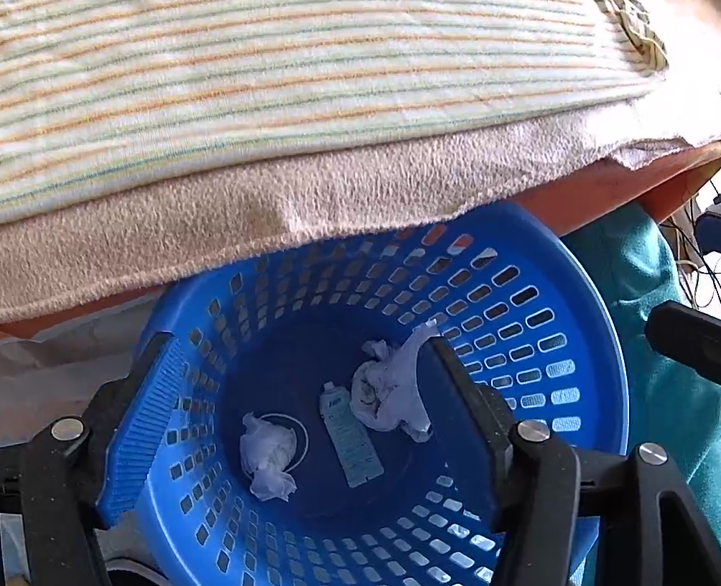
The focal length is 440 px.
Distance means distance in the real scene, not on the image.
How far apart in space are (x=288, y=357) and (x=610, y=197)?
317 mm

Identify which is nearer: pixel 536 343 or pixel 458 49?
pixel 458 49

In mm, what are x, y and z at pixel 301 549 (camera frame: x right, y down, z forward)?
(-36, 194, 289)

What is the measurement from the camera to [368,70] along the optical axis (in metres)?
0.154

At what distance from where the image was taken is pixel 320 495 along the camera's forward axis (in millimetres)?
385

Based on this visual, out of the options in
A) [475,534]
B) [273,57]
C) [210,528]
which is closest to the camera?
[273,57]

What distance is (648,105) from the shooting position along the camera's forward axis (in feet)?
0.703

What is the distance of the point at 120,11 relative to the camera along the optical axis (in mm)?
132

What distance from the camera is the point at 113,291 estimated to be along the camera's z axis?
12.0 centimetres

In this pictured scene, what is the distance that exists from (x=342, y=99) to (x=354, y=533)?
0.337 meters

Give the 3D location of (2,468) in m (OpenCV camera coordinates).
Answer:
(-0.067, 0.039, 0.061)

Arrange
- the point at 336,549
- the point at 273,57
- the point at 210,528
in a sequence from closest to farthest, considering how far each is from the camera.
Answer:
1. the point at 273,57
2. the point at 210,528
3. the point at 336,549

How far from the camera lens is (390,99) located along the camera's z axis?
153 millimetres

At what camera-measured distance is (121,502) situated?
0.068 m

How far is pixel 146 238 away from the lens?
0.399 ft

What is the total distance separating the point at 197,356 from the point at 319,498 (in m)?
0.231

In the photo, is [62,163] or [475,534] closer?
[62,163]

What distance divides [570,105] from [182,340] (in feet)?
0.693

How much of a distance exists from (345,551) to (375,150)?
29.5 cm

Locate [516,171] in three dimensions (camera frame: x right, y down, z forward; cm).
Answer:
(6.5, -4.7, 16.8)

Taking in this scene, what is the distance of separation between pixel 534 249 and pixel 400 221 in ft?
0.378

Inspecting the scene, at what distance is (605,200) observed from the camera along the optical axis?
1.056 ft

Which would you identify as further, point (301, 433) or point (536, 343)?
point (301, 433)
